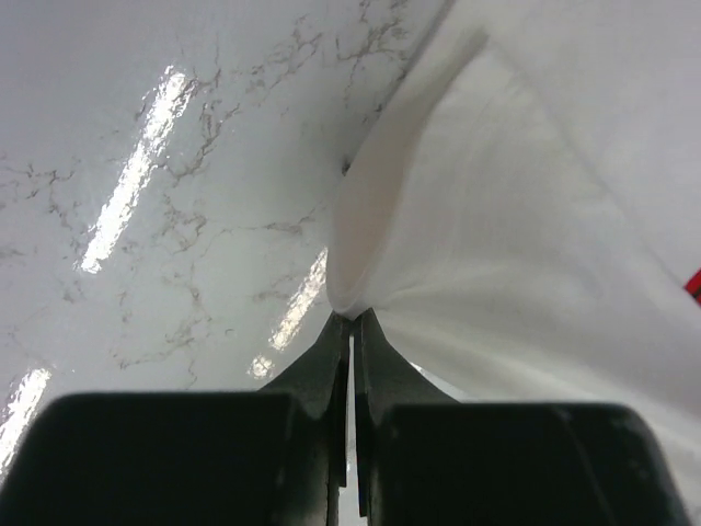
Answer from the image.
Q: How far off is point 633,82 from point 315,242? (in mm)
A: 171 millimeters
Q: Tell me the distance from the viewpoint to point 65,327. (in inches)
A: 7.3 inches
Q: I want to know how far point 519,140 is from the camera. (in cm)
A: 20.3 centimeters
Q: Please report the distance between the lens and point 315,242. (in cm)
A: 19.8 centimeters
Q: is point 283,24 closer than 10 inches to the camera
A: yes
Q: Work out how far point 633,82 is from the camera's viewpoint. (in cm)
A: 20.5 centimeters
